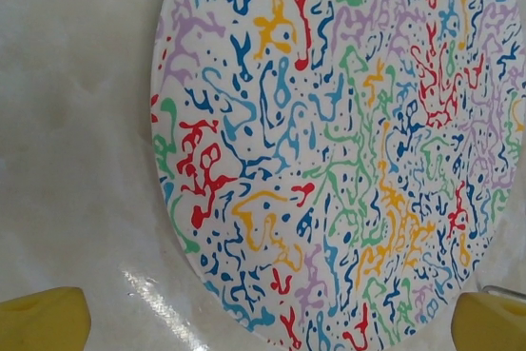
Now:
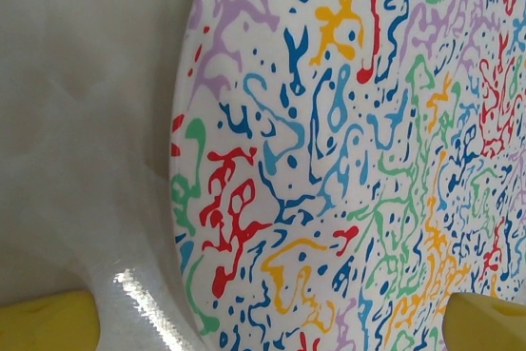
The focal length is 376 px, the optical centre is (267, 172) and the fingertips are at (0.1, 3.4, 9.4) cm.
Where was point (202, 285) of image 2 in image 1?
[183, 216]
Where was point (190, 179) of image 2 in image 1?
[167, 139]
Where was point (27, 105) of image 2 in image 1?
[57, 97]
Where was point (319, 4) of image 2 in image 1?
[255, 15]
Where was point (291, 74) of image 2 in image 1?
[239, 66]
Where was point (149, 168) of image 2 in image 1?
[141, 137]
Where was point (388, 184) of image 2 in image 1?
[336, 149]
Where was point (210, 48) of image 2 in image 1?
[173, 50]
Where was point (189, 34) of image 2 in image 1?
[157, 42]
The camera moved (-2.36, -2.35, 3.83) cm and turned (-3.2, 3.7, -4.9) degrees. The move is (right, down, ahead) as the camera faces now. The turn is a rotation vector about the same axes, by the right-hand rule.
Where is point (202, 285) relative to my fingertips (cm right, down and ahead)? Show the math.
Same point in image 1: (183, 216)
Lens distortion: small
Without the rotation = (183, 216) rotated by (3.2, -3.7, 4.9) degrees = (155, 187)
Shift in y = 187 - 285 = -98 px
Pixels from centre = 187 - 172 = 15 px
Depth = (focal length · move down - pixels from centre · move ahead) / shift = (376 · (-2.35) - 15 · 3.83) / (-98) = (-883.6 - 57.45) / (-98) = -941.05 / (-98) = 9.6 cm
Right of the camera = (x - centre x) · depth / focal length = (202 - 267) · 9.6 / 376 = -1.7 cm
Down from the camera = (y - centre y) · depth / focal length = (285 - 172) · 9.6 / 376 = 2.9 cm
Offset = (right, down, depth) - fingertips = (-1.7, 2.9, 9.6) - (0.1, 3.4, 9.4) = (-1.8, -0.5, 0.2) cm
Is that point where the fingertips would close? yes
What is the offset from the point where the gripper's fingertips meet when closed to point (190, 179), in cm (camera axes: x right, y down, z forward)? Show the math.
Same point in image 1: (167, 139)
Lens distortion: small
Without the rotation = (167, 139) rotated by (3.2, -3.7, 4.9) degrees = (144, 107)
Shift in y = 107 - 179 = -72 px
Pixels from centre = 107 - 172 = -65 px
Depth = (focal length · move down - pixels from centre · move ahead) / shift = (376 · (-2.35) - (-65) · 3.83) / (-72) = (-883.6 - (-248.95)) / (-72) = -634.65 / (-72) = 8.8 cm
Right of the camera = (x - centre x) · depth / focal length = (190 - 267) · 8.8 / 376 = -1.8 cm
Down from the camera = (y - centre y) · depth / focal length = (179 - 172) · 8.8 / 376 = 0.2 cm
Offset = (right, down, depth) - fingertips = (-1.8, 0.2, 8.8) - (0.1, 3.4, 9.4) = (-1.9, -3.2, -0.6) cm
Is that point where the fingertips would close? no
